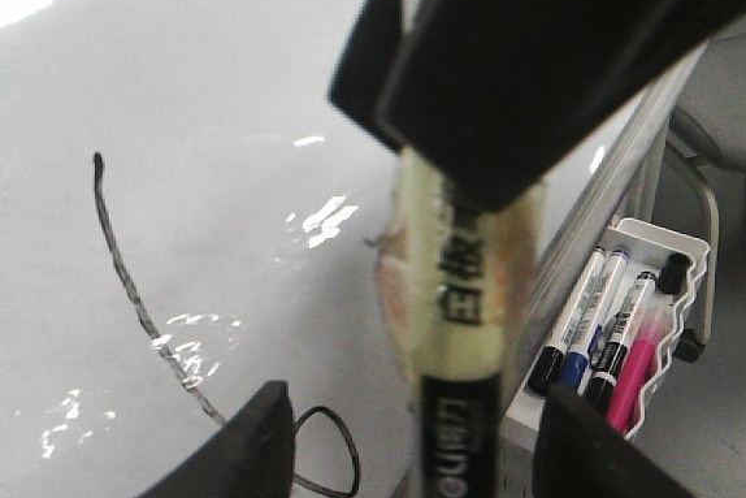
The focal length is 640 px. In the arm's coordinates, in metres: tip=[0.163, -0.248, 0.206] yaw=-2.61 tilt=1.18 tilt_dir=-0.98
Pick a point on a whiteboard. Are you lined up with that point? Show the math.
Whiteboard: at (207, 129)
Spot straight below the gripper: (414, 428)
Gap right in the image ≈ -0.065 m
Gap up in the image ≈ 0.109 m
Image right, in the arm's axes = (cos(yaw), sin(yaw)) = (cos(-2.61), sin(-2.61)) = (-0.862, -0.507)
Image up, in the arm's axes = (-sin(yaw), cos(yaw)) = (0.507, -0.862)
Move = gap right × image right + gap up × image up = -0.065 × (-0.862, -0.507) + 0.109 × (0.507, -0.862) = (0.111, -0.061) m
New position = tip + move = (0.163, -0.248) + (0.111, -0.061) = (0.274, -0.309) m
Distance to move = √(0.111² + (-0.061)²) = 0.127 m
Lined up (within 0.02 m)? 0.127 ≥ 0.02, so no
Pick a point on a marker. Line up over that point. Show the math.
Marker: at (459, 389)
Spot straight below the gripper: (414, 428)
Gap right in the image ≈ 0.010 m
Gap up in the image ≈ -0.007 m, after correcting for the viewing angle (in raw pixels, the point is above the landing spot)
Image right, in the arm's axes = (cos(yaw), sin(yaw)) = (cos(-2.61), sin(-2.61)) = (-0.862, -0.507)
Image up, in the arm's axes = (-sin(yaw), cos(yaw)) = (0.507, -0.862)
Move = gap right × image right + gap up × image up = 0.010 × (-0.862, -0.507) + (-0.007) × (0.507, -0.862) = (-0.012, 0.001) m
New position = tip + move = (0.163, -0.248) + (-0.012, 0.001) = (0.151, -0.247) m
Distance to move = √((-0.012)² + 0.001²) = 0.012 m
Lined up already (within 0.02 m)? 0.012 < 0.02, so yes
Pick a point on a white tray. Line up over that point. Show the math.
White tray: at (676, 254)
Spot straight below the gripper: (414, 428)
Gap right in the image ≈ 0.179 m
Gap up in the image ≈ 0.308 m
Image right, in the arm's axes = (cos(yaw), sin(yaw)) = (cos(-2.61), sin(-2.61)) = (-0.862, -0.507)
Image up, in the arm's axes = (-sin(yaw), cos(yaw)) = (0.507, -0.862)
Move = gap right × image right + gap up × image up = 0.179 × (-0.862, -0.507) + 0.308 × (0.507, -0.862) = (0.002, -0.356) m
New position = tip + move = (0.163, -0.248) + (0.002, -0.356) = (0.165, -0.604) m
Distance to move = √(0.002² + (-0.356)²) = 0.356 m
Lined up already (within 0.02 m)? 0.356 ≥ 0.02, so no
